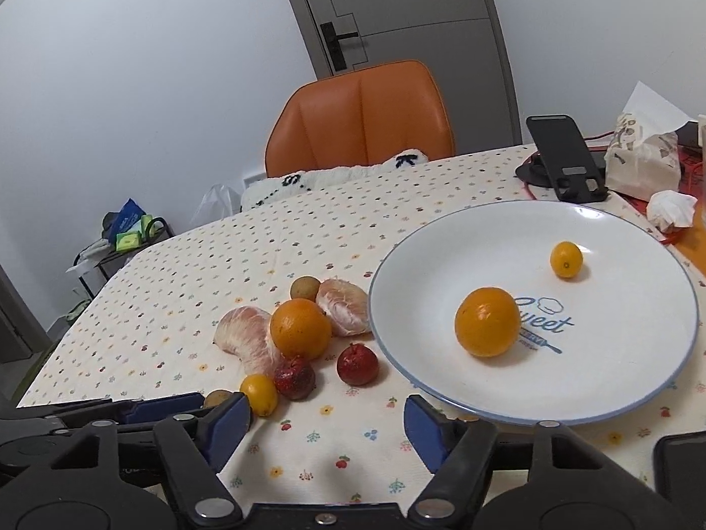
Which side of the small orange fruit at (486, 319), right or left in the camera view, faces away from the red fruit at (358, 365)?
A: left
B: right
B
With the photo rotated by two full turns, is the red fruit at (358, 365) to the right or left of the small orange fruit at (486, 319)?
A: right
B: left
B
